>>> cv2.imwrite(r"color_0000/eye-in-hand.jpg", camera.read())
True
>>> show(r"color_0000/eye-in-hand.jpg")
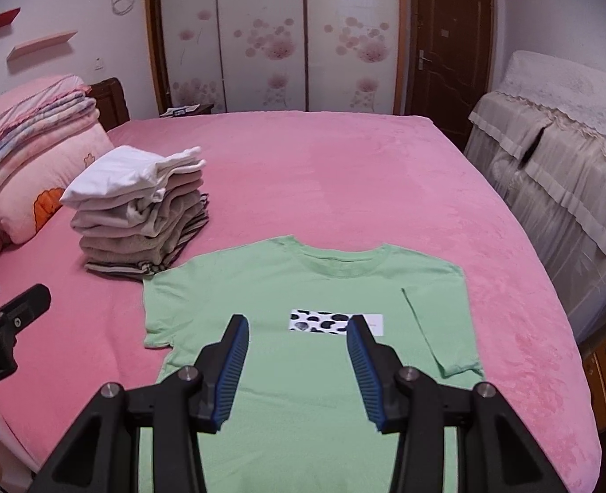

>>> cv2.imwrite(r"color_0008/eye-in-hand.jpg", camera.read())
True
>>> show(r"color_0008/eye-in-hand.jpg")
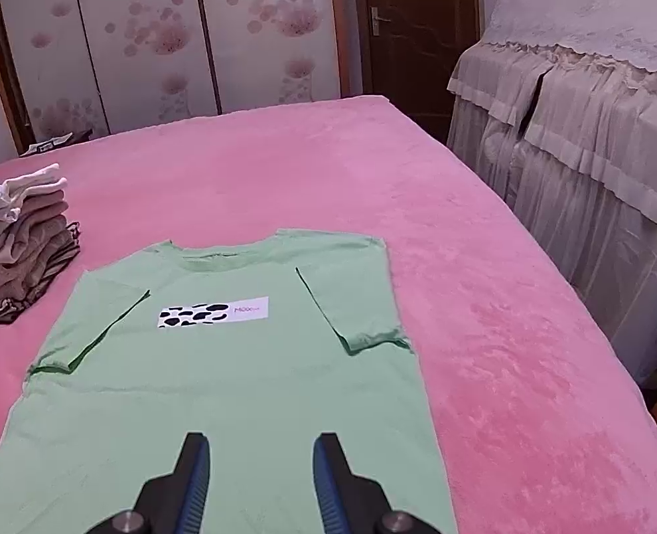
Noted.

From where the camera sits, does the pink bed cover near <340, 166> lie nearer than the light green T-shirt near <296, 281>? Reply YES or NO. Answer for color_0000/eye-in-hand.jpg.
NO
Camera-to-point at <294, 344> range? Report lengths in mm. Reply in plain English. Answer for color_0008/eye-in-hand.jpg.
It's 435 millimetres away.
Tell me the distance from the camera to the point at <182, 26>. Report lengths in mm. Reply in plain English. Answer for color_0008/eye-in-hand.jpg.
It's roughly 1877 millimetres from the lens.
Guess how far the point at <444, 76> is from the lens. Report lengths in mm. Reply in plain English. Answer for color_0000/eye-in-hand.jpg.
Depth: 2035 millimetres.
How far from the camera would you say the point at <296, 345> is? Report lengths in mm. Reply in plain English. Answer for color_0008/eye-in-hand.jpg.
It's roughly 435 millimetres from the lens.
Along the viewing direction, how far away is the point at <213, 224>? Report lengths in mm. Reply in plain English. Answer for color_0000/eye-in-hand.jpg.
The depth is 601 millimetres.
